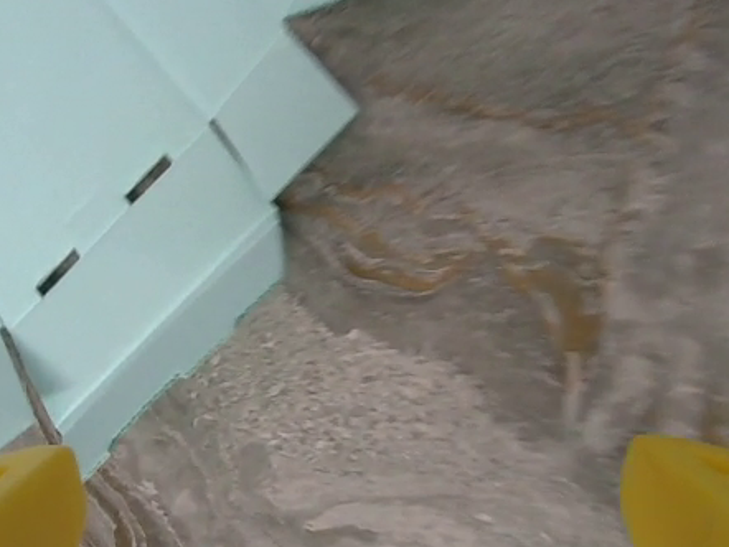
1. I want to know how far pixel (x=662, y=333) is from the camera. Report lengths in cm.
15.6 centimeters
2. Quick one: pixel (x=108, y=68) or pixel (x=429, y=191), which is farther out from the camera?
Pixel (x=108, y=68)
3. Please compare pixel (x=399, y=495) and the sheet located at (x=63, y=114) and say which is nearer to the camera.
Pixel (x=399, y=495)
4. Next: pixel (x=27, y=495) or pixel (x=182, y=261), which is closer to the camera?
Pixel (x=27, y=495)
5. what is distance of pixel (x=43, y=200) to the camera
Report lengths in cm.
22.4 centimeters
6. How far are the sheet located at (x=63, y=114) and pixel (x=662, y=333) from each other in cm?
20.5 centimeters
7. how far is pixel (x=108, y=68) from pixel (x=399, y=495) in real life
Report lengths in cm.
17.1 centimeters
